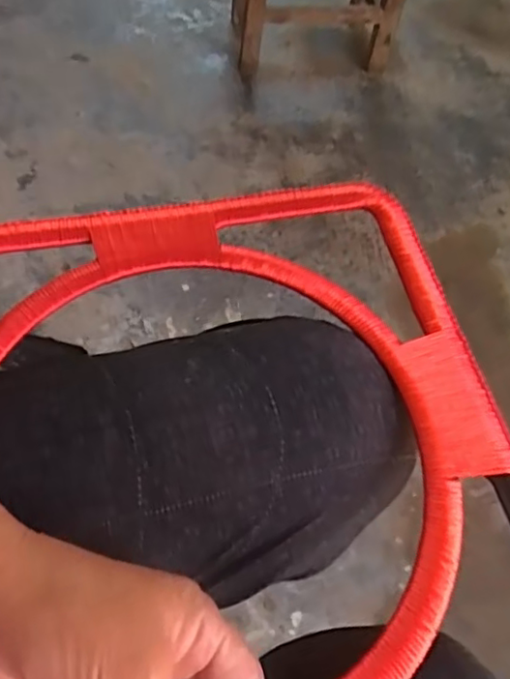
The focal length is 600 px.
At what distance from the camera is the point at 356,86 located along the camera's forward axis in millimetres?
1132

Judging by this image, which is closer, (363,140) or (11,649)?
(11,649)

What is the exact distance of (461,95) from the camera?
3.612 feet

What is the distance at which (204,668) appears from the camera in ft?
0.89

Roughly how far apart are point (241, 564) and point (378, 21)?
991 millimetres

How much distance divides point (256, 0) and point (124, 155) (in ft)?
1.11

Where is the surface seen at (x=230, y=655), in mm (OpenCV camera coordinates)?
(-11, 135, 270)

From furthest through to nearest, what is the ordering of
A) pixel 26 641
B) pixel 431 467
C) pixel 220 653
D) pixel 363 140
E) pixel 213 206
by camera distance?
pixel 363 140
pixel 213 206
pixel 431 467
pixel 220 653
pixel 26 641

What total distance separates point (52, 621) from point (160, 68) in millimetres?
1067

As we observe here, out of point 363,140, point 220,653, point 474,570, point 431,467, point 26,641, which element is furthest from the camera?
point 363,140

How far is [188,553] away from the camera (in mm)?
319

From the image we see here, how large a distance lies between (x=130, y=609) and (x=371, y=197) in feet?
0.95

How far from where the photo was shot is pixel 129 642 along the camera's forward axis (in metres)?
0.23

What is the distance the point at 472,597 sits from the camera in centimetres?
69.8

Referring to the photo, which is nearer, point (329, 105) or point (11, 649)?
point (11, 649)

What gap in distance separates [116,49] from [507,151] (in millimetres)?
719

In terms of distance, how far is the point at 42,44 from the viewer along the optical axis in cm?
105.9

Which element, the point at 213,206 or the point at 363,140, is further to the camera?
the point at 363,140

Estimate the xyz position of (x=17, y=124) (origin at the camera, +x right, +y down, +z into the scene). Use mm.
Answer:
(-407, -370, 997)

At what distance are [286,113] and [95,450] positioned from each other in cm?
88.4

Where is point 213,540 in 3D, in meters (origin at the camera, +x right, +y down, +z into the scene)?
(-0.022, 0.103, 0.319)

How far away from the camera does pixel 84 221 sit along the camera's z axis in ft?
1.25

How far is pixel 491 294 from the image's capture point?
2.954 feet
